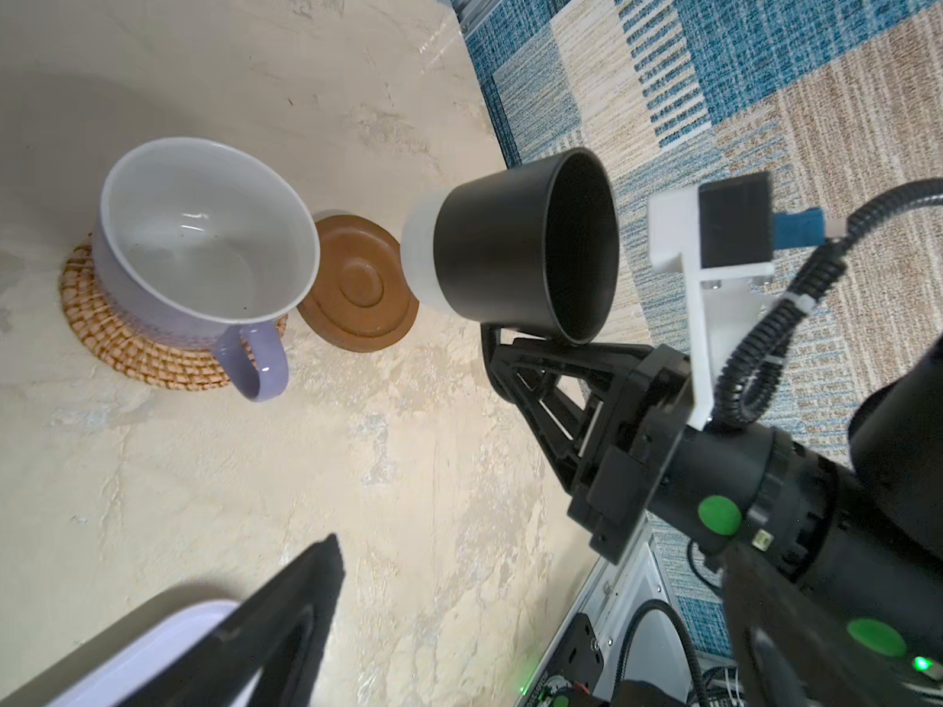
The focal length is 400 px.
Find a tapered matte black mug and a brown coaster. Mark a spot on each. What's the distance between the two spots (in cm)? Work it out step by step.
Tapered matte black mug: at (511, 242), depth ≈ 17.7 cm
Brown coaster: at (360, 303), depth ≈ 33.4 cm
Difference across the image ≈ 13.4 cm
Depth difference = 33.4 - 17.7 = 15.7 cm
Total distance = √(difference across the image² + depth difference²) = √(13.4² + 15.7²) = 20.6 cm
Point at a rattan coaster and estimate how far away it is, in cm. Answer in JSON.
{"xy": [171, 368], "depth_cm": 23.5}
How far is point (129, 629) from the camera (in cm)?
20.5
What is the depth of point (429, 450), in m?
0.363
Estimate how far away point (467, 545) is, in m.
0.374
